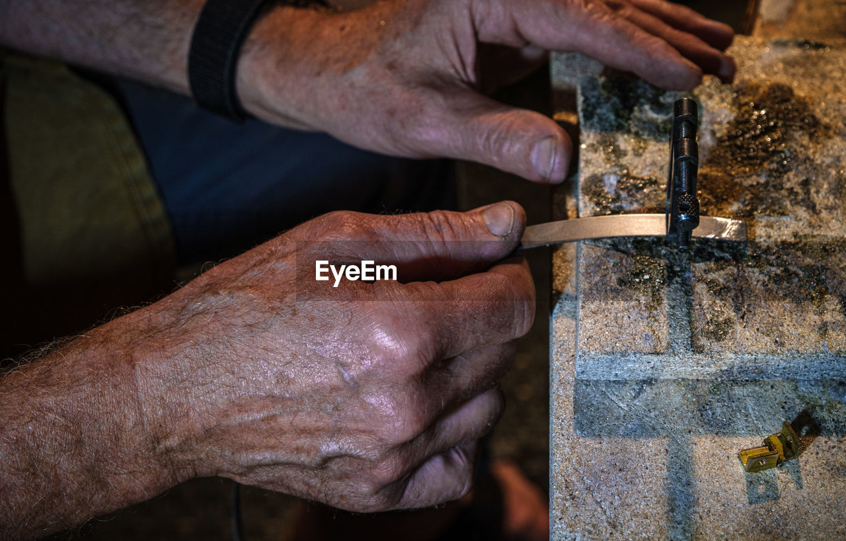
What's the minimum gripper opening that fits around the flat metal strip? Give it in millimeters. 7 mm
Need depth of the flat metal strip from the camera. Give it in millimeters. 222 mm
